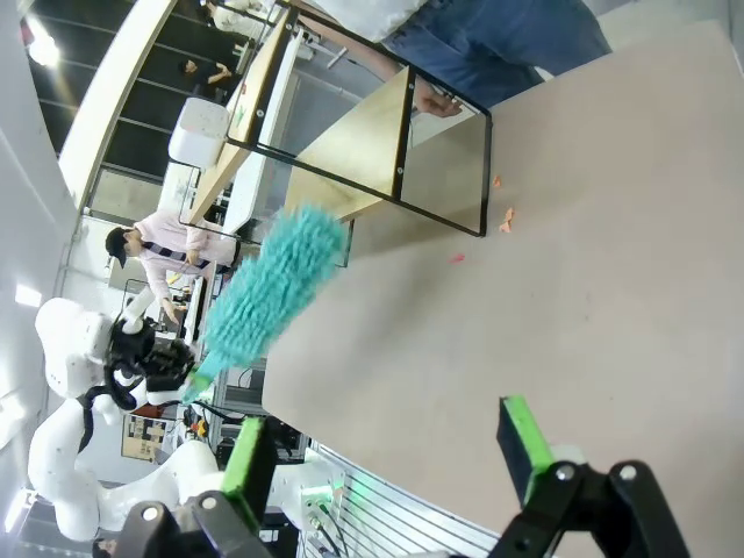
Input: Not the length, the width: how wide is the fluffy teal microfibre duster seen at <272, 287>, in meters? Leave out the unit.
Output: 0.102
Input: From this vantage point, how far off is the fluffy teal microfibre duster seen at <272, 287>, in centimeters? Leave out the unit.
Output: 55.7
